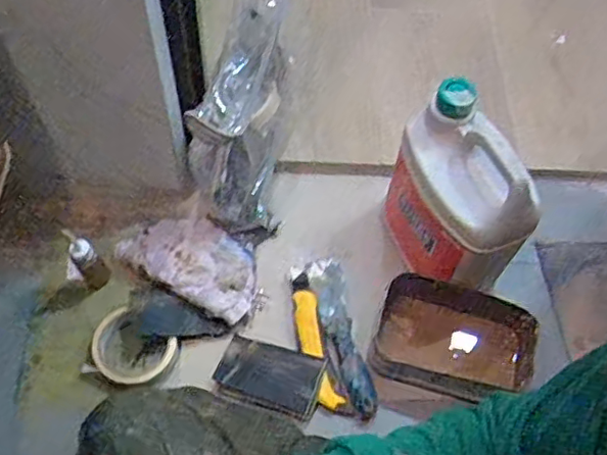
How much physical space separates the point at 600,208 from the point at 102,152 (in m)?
0.698

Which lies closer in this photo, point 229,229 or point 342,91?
point 229,229

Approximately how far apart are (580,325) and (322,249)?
1.113 feet

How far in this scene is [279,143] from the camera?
88.1 centimetres

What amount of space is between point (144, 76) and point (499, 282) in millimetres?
496

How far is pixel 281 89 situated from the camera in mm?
909

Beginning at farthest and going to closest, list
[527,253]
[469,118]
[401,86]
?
[401,86]
[527,253]
[469,118]

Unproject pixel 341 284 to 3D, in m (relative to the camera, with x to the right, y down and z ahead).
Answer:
(0.049, 0.073, 0.805)

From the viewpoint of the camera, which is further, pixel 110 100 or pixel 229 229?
pixel 229 229

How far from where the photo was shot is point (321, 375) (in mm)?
731

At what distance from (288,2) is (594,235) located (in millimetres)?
558

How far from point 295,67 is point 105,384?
20.33 inches

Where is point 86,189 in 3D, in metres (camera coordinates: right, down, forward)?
(-0.273, -0.048, 0.790)

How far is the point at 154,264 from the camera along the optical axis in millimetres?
778

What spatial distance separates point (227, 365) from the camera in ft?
2.434

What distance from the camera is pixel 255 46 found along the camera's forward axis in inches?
34.41

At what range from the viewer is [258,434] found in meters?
0.588

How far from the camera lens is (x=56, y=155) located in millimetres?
749

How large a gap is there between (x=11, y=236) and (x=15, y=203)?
0.143 feet

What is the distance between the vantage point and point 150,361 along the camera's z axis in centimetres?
74.5

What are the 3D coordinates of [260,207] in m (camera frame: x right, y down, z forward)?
(-0.057, -0.026, 0.830)

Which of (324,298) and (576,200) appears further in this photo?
(576,200)

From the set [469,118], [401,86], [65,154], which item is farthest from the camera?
[401,86]
